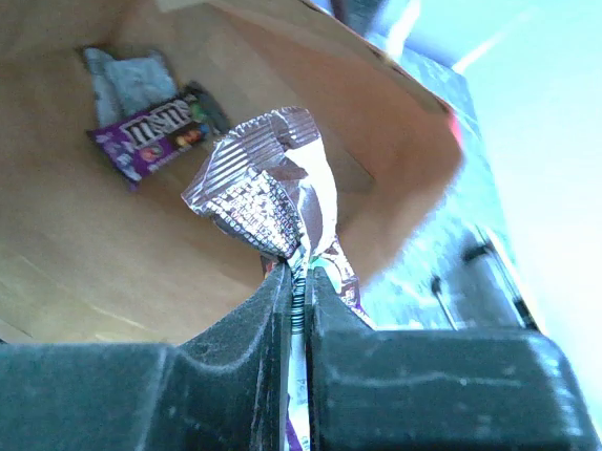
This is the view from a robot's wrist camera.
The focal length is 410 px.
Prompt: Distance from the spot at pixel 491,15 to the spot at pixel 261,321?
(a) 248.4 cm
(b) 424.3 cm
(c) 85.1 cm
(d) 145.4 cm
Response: c

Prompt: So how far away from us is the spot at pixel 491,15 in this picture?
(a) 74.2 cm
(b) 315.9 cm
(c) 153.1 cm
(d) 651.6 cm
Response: a

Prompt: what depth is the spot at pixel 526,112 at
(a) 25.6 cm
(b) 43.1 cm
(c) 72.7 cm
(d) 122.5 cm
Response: c

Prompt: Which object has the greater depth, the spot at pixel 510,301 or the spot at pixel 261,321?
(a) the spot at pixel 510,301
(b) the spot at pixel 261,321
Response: a

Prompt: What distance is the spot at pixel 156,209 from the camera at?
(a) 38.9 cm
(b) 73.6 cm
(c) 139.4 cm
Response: a

